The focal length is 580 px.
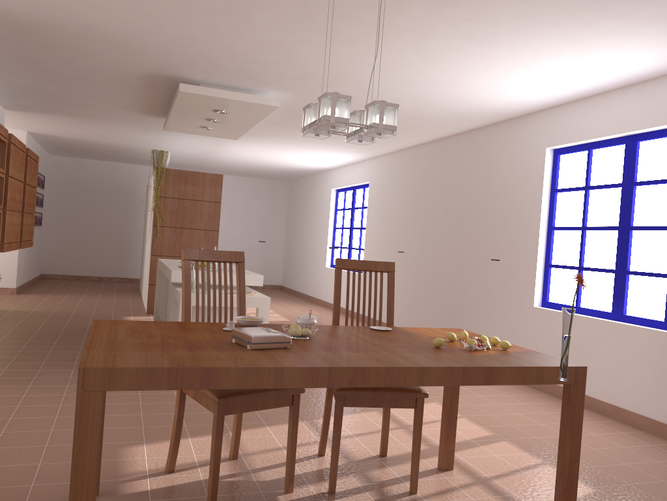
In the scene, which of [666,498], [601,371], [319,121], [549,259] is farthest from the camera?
[549,259]

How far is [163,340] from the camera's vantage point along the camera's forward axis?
6.85ft

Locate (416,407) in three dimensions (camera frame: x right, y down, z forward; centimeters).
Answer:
(39, 73, 269)

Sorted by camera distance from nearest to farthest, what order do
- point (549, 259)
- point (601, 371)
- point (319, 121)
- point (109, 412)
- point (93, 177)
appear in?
1. point (319, 121)
2. point (109, 412)
3. point (601, 371)
4. point (549, 259)
5. point (93, 177)

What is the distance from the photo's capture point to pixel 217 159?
34.1 ft

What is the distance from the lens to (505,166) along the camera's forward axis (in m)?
5.74

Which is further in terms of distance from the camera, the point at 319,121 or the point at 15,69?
the point at 15,69

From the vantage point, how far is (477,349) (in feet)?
7.92

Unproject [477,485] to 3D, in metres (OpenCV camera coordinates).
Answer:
(0.71, 1.16, 2.85)

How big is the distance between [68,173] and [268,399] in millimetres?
10814

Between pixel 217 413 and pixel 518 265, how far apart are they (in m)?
3.85

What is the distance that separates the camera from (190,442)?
314cm

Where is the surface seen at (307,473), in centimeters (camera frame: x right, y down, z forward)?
(-13, 110, 284)

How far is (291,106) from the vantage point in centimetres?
588

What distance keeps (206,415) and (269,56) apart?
2.60 metres

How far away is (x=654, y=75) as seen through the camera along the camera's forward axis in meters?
4.11

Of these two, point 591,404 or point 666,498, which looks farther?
point 591,404

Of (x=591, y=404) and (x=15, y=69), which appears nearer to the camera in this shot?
(x=591, y=404)

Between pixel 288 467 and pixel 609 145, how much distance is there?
11.9 feet

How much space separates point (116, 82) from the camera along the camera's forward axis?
214 inches

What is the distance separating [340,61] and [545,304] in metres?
2.79

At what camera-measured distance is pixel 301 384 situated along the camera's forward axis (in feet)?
6.00

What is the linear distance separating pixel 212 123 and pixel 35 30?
236cm
